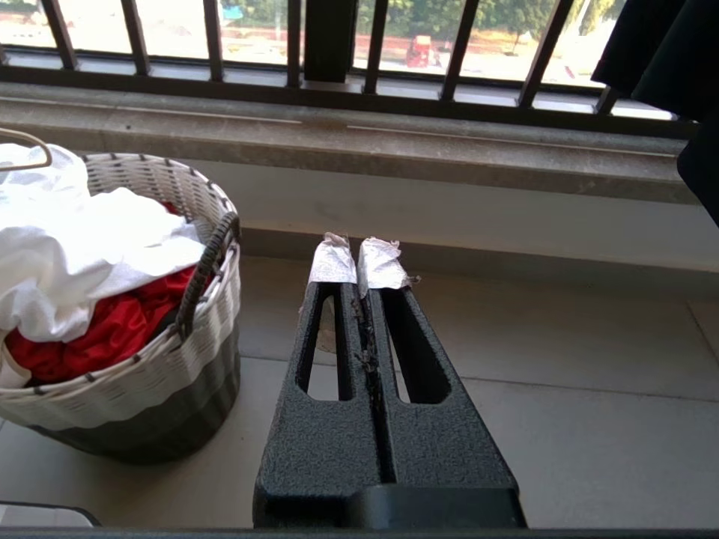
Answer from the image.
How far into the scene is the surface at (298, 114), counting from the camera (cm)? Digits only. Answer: 83.0
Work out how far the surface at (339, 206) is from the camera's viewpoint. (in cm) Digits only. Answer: 89.3
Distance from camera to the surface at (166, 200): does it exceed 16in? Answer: yes
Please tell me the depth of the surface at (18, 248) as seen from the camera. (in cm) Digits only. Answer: 40.2
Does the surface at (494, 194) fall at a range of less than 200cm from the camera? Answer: yes
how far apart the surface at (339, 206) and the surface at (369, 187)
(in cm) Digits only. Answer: 7.2
